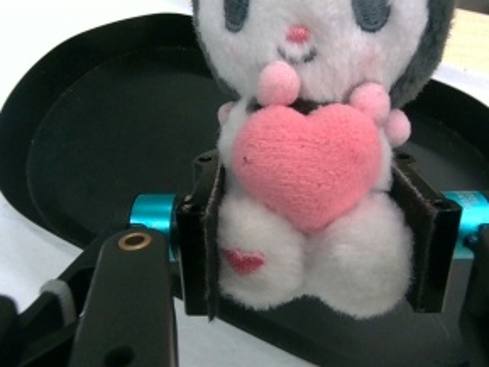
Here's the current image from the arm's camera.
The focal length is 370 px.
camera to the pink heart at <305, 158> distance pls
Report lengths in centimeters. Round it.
8
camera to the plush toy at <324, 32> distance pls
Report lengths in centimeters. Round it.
8
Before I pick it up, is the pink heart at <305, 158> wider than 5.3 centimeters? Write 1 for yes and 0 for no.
0
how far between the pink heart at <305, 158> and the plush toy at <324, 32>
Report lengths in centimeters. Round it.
3
